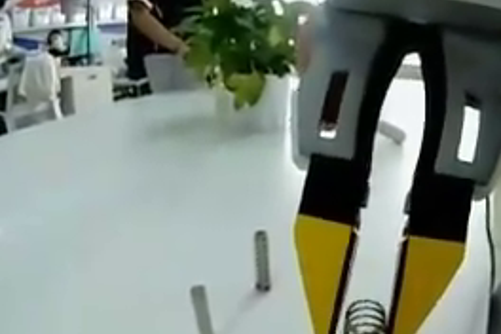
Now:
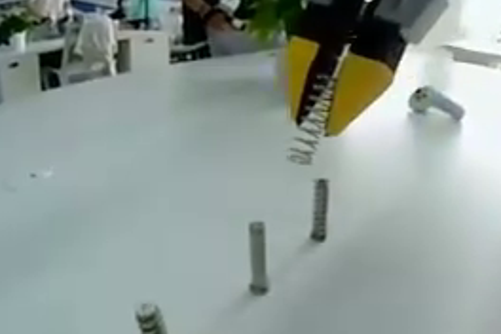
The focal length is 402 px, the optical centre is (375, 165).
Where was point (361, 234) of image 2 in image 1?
hidden
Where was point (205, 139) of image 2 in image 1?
[147, 186]
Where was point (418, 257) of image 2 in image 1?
[365, 299]
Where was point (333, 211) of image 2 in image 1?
[275, 259]
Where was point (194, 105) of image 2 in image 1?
[135, 148]
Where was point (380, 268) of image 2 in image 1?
hidden
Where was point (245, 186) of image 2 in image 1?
[188, 237]
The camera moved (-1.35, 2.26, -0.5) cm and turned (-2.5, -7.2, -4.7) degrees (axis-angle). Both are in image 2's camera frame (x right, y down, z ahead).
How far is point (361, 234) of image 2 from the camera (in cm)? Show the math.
Match in image 1: hidden, so can't triangulate
Depth ~ 38.7 cm
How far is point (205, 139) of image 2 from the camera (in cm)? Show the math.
Match in image 1: (147, 186)
Lens distortion: too large to triangulate
Depth ~ 59.3 cm
